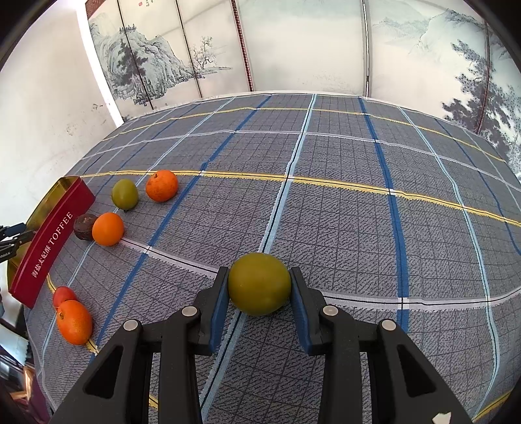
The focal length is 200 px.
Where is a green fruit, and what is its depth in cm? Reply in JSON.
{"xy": [259, 285], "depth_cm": 9.9}
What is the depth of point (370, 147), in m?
0.217
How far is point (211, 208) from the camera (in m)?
0.185
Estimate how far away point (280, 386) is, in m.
0.085
